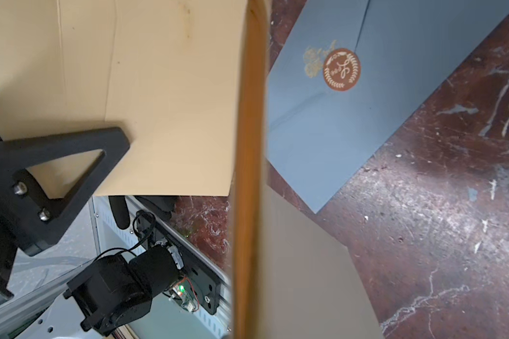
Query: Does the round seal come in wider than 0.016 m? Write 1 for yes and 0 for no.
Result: 1
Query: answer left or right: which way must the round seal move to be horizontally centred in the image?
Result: left
